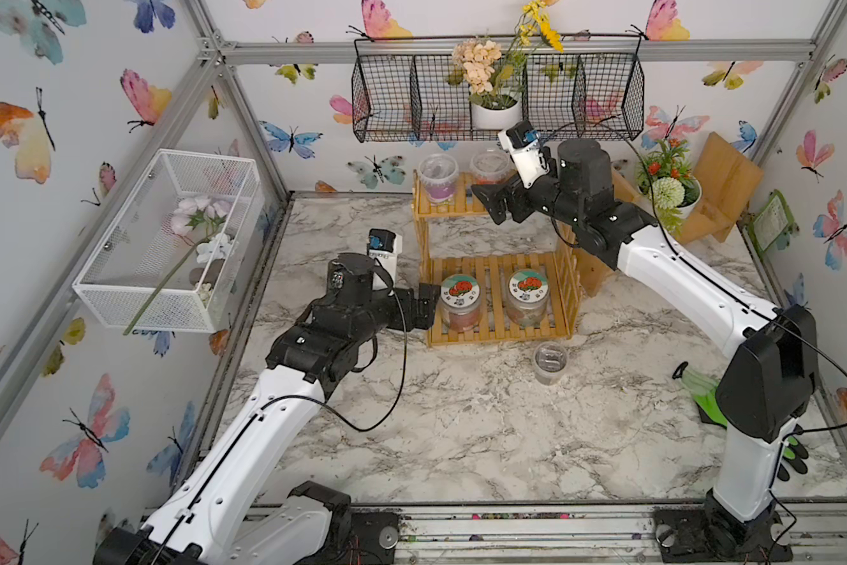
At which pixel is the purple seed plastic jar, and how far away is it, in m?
(439, 172), 0.799 m
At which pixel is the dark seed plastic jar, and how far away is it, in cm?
(550, 359), 88.8 cm
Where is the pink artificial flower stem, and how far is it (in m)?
(199, 218), 0.759 m
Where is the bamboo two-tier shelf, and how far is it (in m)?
(525, 296), 0.918 m
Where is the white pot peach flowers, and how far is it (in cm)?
(494, 77), 87.8 cm
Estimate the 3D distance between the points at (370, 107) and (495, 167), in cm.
39.2
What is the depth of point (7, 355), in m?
0.526
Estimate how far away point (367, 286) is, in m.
0.599
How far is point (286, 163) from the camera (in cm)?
119.5
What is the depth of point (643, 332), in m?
0.988
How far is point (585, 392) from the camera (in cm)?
90.8
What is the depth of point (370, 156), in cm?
118.4
